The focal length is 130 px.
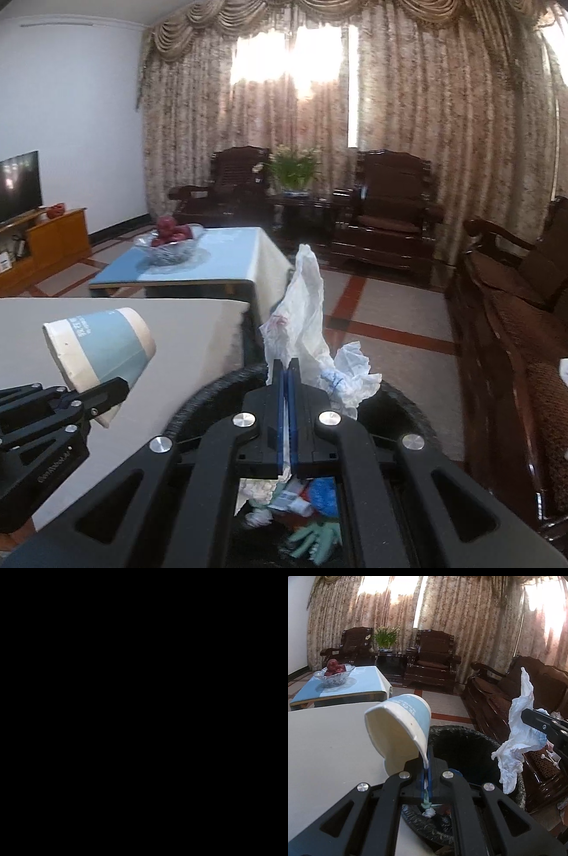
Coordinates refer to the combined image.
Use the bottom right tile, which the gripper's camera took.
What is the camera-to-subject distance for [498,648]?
7.336 ft

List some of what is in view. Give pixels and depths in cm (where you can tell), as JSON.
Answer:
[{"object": "white table", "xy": [306, 744]}, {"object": "black trash bin", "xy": [467, 744], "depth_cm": 37.7}]

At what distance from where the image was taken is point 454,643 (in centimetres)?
231.1

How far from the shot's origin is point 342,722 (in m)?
0.365

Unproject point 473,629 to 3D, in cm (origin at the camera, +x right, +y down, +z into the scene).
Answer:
(91.6, -173.8, 214.5)

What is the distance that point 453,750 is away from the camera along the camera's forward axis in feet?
1.246

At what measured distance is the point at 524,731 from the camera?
111 mm

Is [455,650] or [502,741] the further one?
[455,650]

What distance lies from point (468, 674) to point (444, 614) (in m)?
1.358

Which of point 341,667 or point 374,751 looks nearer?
point 374,751

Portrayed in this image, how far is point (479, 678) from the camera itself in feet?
5.605

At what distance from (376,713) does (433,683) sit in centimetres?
193.6

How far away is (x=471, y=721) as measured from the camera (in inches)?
57.50

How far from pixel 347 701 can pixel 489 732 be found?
103.0 centimetres

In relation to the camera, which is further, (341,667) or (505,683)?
(505,683)

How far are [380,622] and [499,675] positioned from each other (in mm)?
2405

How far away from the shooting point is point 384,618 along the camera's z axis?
6.631 feet

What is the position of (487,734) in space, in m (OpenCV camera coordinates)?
(0.508, 0.159, 1.042)
